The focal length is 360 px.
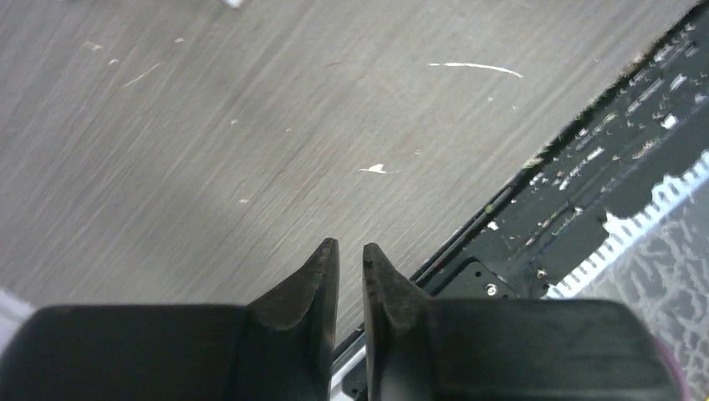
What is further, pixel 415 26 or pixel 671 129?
pixel 671 129

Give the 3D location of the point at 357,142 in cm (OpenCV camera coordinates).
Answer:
(0.3, -5.2, 31.2)

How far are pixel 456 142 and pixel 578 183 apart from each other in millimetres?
124

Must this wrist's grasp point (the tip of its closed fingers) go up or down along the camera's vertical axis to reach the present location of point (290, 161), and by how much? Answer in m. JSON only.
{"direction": "up", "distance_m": 0.054}

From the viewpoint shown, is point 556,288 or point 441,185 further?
point 556,288

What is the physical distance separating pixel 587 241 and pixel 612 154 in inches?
3.34

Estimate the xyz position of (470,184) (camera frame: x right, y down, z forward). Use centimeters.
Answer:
(10.6, -1.7, 32.9)

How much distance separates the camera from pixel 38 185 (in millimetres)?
309

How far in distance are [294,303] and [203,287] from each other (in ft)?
0.99

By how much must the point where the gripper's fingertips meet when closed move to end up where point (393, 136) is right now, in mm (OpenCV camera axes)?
(36, -75, 163)

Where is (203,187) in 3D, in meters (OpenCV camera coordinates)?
(-0.133, -0.013, 0.318)

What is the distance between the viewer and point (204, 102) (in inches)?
11.66

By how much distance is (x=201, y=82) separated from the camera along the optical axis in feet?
0.96

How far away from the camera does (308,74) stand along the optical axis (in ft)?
0.96

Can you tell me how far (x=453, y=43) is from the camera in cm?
29.2

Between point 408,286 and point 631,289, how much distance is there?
15.38 inches

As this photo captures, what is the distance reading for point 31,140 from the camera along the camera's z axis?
0.977 ft

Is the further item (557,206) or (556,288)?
(556,288)

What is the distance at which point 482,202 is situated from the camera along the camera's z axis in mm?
335

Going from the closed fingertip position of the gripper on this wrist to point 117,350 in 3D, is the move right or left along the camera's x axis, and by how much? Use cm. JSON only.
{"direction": "left", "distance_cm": 1.9}

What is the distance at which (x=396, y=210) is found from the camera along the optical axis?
0.33 m

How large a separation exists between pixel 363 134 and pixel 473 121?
96 millimetres

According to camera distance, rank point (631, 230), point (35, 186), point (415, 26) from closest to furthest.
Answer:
point (415, 26) < point (35, 186) < point (631, 230)

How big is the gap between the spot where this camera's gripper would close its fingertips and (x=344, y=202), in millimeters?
180

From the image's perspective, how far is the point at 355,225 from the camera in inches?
13.20

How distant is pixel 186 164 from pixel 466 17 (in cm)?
26.3

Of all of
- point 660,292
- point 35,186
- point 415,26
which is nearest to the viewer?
point 415,26
